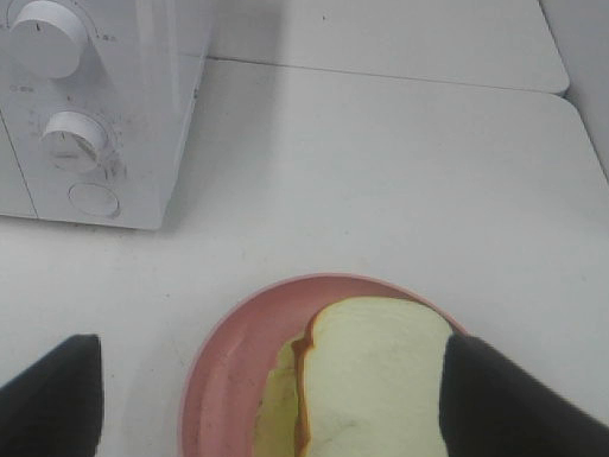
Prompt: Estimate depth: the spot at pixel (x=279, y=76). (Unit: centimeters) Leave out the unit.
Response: 61.3

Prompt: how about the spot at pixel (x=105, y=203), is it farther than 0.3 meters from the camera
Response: yes

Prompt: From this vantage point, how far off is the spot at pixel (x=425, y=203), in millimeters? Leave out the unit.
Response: 525

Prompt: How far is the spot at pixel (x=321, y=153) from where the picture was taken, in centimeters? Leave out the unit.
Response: 54.8

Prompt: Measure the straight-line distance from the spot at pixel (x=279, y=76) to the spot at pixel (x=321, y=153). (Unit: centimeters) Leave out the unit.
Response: 11.7

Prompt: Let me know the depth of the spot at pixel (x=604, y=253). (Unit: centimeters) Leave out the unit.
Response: 51.6

